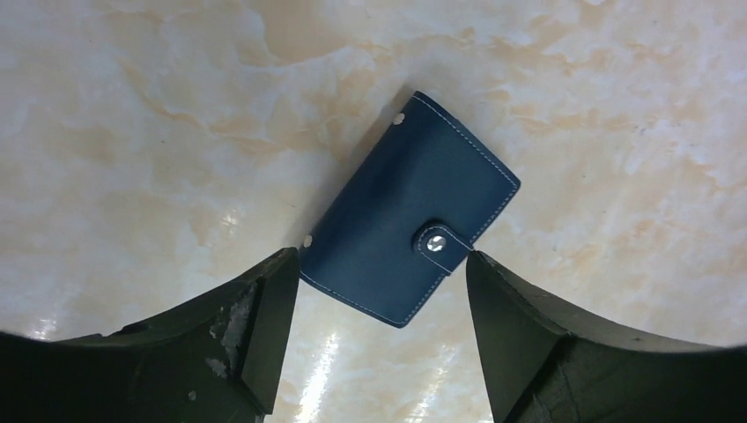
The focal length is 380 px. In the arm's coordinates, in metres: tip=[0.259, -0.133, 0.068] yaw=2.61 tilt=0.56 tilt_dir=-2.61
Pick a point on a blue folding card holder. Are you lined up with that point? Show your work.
Blue folding card holder: at (429, 189)
Spot straight below the gripper: (356, 223)
Gap right in the picture ≈ 0.037 m
Gap up in the picture ≈ 0.015 m
Picture right, in the arm's axes = (cos(yaw), sin(yaw)) = (cos(2.61), sin(2.61)) = (-0.862, 0.507)
Picture up, in the arm's axes = (-sin(yaw), cos(yaw)) = (-0.507, -0.862)
Move = gap right × picture right + gap up × picture up = 0.037 × (-0.862, 0.507) + 0.015 × (-0.507, -0.862) = (-0.039, 0.006) m
New position = tip + move = (0.259, -0.133) + (-0.039, 0.006) = (0.220, -0.127) m
Distance to move = √((-0.039)² + 0.006²) = 0.039 m
Lined up (within 0.02 m)? 0.039 ≥ 0.02, so no
